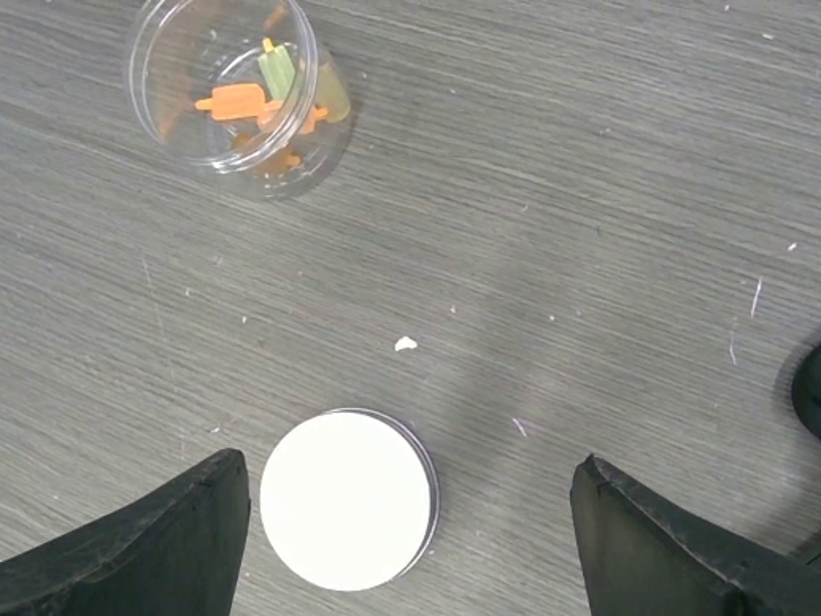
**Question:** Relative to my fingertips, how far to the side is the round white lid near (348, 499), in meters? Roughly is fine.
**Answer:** 0.03 to the left

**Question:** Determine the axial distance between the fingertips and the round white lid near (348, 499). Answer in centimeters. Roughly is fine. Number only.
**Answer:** 8

